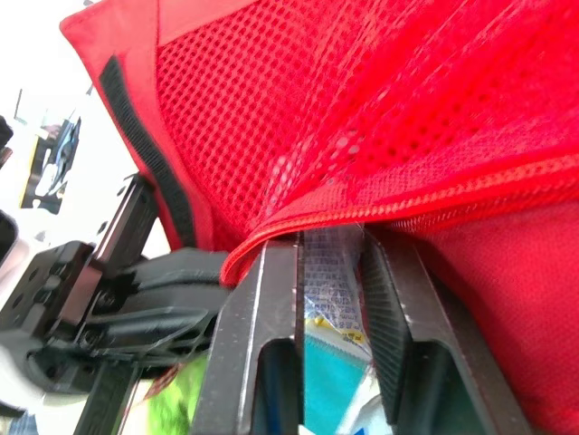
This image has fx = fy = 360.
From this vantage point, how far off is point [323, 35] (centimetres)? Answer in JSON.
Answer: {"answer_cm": 11.1}
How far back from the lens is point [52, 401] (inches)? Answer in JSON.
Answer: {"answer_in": 5.0}
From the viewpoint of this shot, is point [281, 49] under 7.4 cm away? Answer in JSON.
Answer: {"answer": false}
